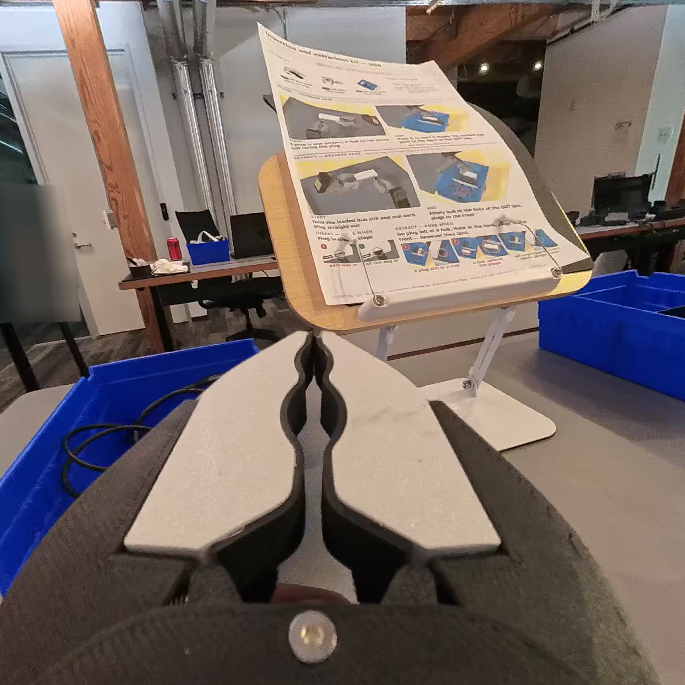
> Of the spot at pixel x=391, y=251 and the spot at pixel x=37, y=458, which sits deeper in the scene? Tell me briefly.
The more distant is the spot at pixel x=391, y=251.
> Find the distance between the spot at pixel x=37, y=458 and the spot at pixel x=599, y=220. [meters] Tell me briefly.
Around 3.116 m.
> If you stretched a string from the spot at pixel x=57, y=57 straight to the spot at pixel x=282, y=547, how long would it be, in meters? Tell me briefly.
Just about 4.529 m.
> Please tell me whether the spot at pixel x=282, y=547 or the spot at pixel x=599, y=220 is farther from the camera. Tell me briefly.
That's the spot at pixel x=599, y=220.
> distance camera the spot at pixel x=57, y=57
[meters] Tell me briefly.
About 3.165 m.
> Estimate the real-world distance between the spot at pixel x=391, y=251 and the spot at pixel x=207, y=588. [meters] Tell me briefly.
It comes to 0.386 m.
> how much further back is the spot at pixel x=336, y=348 compared to the spot at pixel x=207, y=588
[meters] Tell me briefly.
It's 0.062 m farther away.
